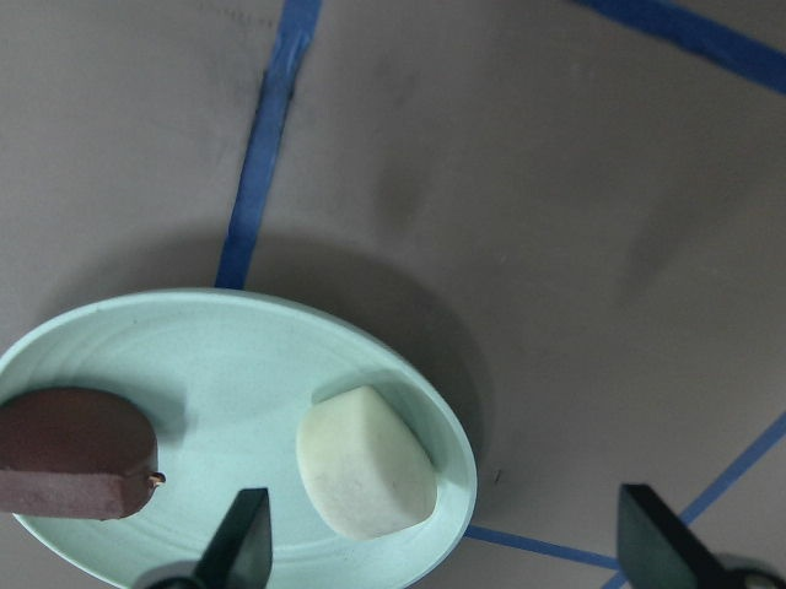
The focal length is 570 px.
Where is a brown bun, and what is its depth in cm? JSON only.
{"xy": [74, 454], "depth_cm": 20.3}
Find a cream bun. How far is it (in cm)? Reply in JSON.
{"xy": [366, 463], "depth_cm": 21.3}
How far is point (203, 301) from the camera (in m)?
0.18
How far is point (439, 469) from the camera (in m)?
0.24
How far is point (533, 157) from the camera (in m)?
0.18
